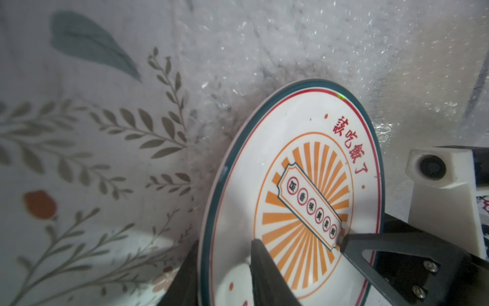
Operator: Estimate how far the plate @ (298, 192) sits to the left or right of the gripper tips.
Robot: Right: 0.046 m.
Operator: Estimate how much forward motion is left before the fingertips draw even with the plate.
Robot: 0.033 m.
Operator: in gripper frame, up/down to the plate?
Robot: Up: 0.009 m.
